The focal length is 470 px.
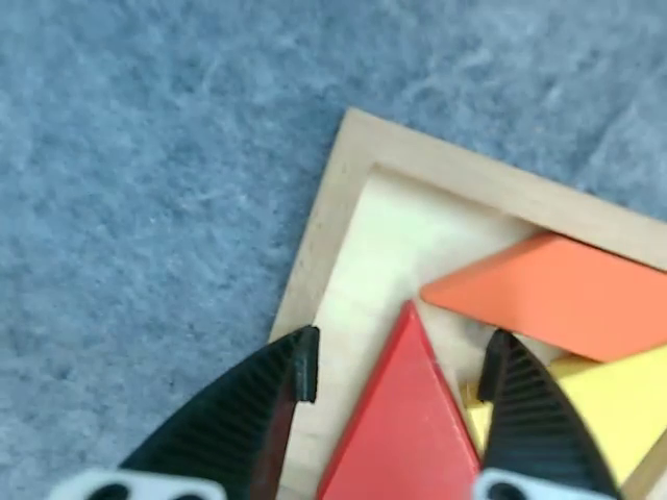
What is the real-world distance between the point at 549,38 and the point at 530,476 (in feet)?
0.307

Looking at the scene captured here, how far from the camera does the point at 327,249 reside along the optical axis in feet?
0.409

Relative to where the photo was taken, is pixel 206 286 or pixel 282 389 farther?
pixel 206 286

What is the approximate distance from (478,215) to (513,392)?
4.6 centimetres

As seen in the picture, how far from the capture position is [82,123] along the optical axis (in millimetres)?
120

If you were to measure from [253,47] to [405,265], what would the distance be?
0.067 metres

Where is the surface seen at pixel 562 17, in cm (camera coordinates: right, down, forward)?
(5.3, -5.2, 10.9)

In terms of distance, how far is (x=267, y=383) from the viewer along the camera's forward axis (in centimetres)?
10.2

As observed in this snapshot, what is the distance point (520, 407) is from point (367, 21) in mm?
90

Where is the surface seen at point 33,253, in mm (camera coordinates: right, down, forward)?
(-81, 2, 131)

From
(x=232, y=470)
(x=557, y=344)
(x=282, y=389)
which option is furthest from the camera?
(x=557, y=344)

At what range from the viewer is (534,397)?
9.6 centimetres

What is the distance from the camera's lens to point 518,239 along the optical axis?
0.414 feet

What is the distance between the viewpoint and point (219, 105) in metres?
0.116

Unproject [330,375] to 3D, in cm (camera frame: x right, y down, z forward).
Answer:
(0.1, 3.9, 14.2)

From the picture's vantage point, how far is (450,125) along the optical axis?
0.384 ft

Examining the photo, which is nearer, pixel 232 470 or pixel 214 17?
pixel 232 470

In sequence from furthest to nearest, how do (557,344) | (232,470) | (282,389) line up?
(557,344) → (282,389) → (232,470)

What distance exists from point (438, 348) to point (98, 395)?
4.04 inches

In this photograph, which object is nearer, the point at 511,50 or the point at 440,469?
the point at 511,50

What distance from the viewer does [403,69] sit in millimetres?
113

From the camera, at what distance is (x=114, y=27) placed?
112 millimetres
